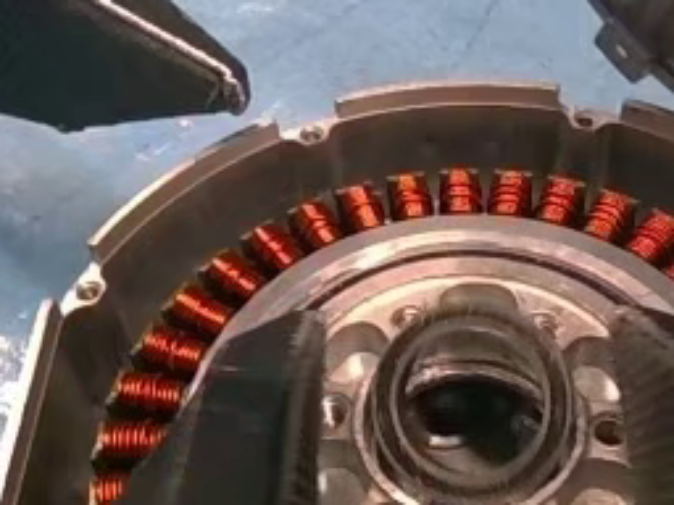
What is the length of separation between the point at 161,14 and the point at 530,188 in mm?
50

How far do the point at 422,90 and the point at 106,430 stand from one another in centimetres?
5.6

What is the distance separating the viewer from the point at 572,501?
0.10m

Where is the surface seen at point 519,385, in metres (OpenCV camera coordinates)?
(0.019, 0.014, 0.106)

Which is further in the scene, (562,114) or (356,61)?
(356,61)

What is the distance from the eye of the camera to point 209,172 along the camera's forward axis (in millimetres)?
125

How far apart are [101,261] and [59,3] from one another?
3.3 cm

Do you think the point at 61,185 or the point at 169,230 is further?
the point at 61,185

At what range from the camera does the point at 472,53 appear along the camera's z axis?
0.595ft

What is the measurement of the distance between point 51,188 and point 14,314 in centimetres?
2.6

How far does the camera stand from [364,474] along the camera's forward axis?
103 mm

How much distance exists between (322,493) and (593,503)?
0.086 ft

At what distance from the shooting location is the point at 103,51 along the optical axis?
127 millimetres

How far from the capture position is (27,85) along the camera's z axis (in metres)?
0.14

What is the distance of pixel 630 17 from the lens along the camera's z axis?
4.74 inches

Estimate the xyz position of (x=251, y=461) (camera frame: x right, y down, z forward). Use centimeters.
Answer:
(-0.6, 1.4, 7.2)

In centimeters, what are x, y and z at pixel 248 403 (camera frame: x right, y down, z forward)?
(-0.7, 1.1, 7.8)

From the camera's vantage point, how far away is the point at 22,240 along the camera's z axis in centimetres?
16.6

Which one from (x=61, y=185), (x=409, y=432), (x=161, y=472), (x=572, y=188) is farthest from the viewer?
(x=61, y=185)

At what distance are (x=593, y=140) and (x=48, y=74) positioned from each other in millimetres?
71

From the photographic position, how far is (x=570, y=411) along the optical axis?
0.339 feet

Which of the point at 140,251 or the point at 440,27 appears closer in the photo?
the point at 140,251

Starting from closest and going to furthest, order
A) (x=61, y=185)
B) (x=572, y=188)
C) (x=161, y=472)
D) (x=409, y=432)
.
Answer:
1. (x=161, y=472)
2. (x=409, y=432)
3. (x=572, y=188)
4. (x=61, y=185)
